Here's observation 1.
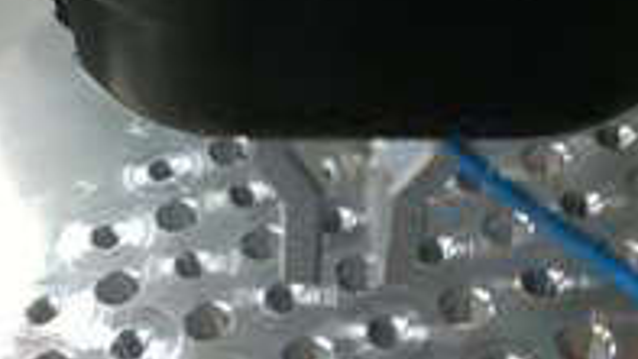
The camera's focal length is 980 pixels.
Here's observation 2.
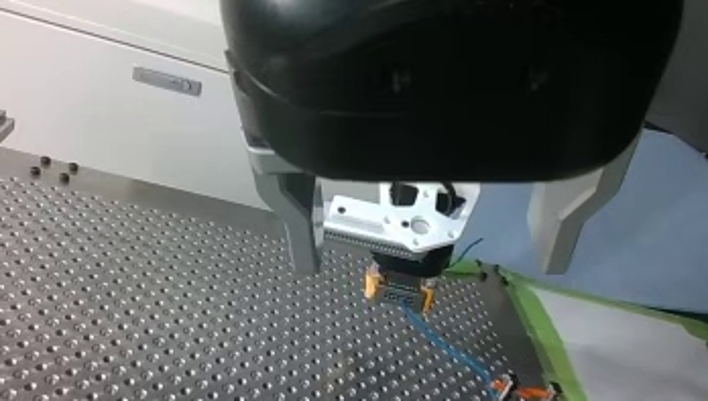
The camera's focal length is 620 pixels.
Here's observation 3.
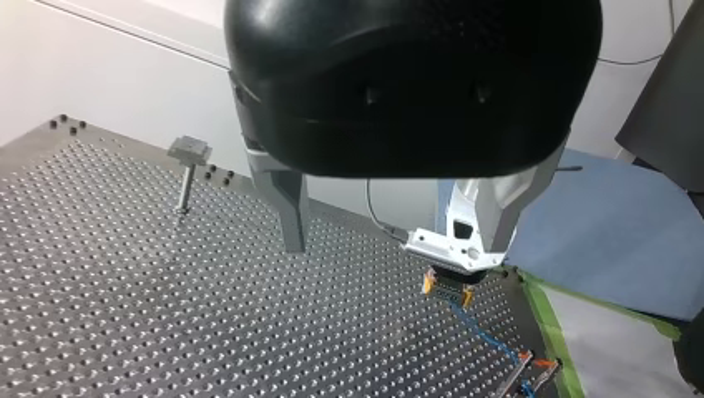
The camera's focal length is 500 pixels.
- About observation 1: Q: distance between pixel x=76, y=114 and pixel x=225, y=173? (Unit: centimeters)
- 4.2cm
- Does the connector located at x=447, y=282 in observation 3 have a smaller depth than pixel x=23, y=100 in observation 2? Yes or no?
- Yes
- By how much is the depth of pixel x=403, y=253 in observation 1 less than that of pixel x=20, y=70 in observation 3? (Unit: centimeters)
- 104.6cm
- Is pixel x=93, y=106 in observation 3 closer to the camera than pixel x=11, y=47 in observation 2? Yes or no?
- No
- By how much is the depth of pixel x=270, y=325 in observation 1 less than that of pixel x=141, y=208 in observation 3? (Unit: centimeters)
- 50.8cm
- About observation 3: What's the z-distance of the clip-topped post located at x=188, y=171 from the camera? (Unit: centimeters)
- 67.1cm
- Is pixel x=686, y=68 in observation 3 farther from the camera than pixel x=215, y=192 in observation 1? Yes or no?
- Yes
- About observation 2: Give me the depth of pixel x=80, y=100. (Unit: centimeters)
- 113.6cm
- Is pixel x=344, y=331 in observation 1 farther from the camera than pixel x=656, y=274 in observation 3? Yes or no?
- No
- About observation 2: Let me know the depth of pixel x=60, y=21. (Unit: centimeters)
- 107.6cm
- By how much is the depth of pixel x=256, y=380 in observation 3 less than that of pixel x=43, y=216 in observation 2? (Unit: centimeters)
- 10.6cm
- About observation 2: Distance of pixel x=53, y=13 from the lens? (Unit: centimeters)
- 107.1cm
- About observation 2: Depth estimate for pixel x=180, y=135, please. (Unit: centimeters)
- 117.7cm
